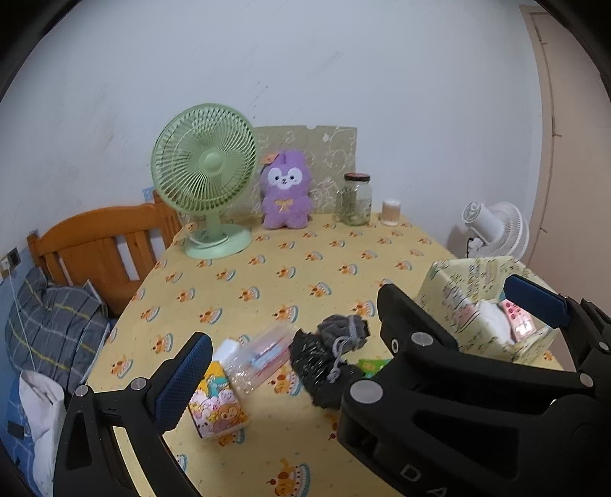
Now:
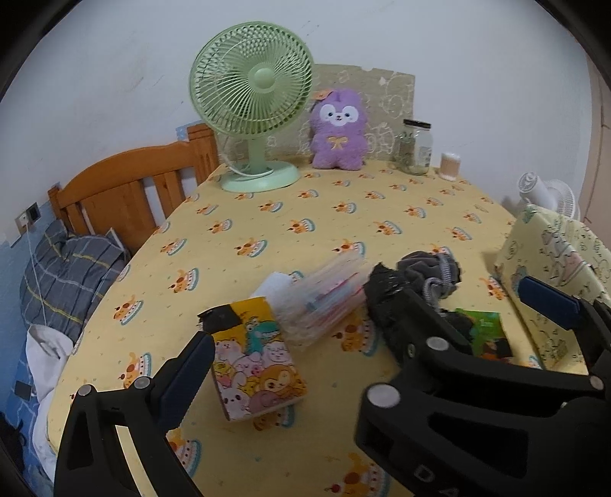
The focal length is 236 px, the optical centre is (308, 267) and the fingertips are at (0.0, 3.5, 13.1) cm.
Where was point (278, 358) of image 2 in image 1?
[228, 399]
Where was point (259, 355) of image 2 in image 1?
[216, 398]
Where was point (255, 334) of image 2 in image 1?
[213, 385]
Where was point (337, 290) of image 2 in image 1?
[270, 350]
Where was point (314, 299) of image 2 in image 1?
[254, 358]
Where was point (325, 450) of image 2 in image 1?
[264, 457]
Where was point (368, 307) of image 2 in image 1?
[291, 363]
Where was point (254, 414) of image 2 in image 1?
[216, 434]
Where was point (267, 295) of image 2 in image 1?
[220, 359]
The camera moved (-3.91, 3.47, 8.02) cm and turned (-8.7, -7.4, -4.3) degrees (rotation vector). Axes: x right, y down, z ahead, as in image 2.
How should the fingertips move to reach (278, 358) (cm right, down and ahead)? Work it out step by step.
Same point in image 1: (228, 399)
Lens distortion: too large to triangulate
Depth by eye ≈ 13.2 cm
Right of the camera ≈ -1.7 cm
Down from the camera ≈ 5.4 cm
Offset = (right, down, depth) - fingertips = (-1.7, 5.4, 13.2) - (0.0, 3.5, 13.1) = (-1.7, 1.9, 0.1) cm
Would the fingertips close on that exact spot? no
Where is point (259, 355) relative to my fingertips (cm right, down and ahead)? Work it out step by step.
Same point in image 1: (216, 398)
Lens distortion: too large to triangulate
Depth by eye ≈ 13.0 cm
Right of the camera ≈ -2.9 cm
Down from the camera ≈ 5.2 cm
Offset = (right, down, depth) - fingertips = (-2.9, 5.2, 13.0) - (0.0, 3.5, 13.1) = (-2.9, 1.7, -0.1) cm
Would the fingertips close on that exact spot? maybe
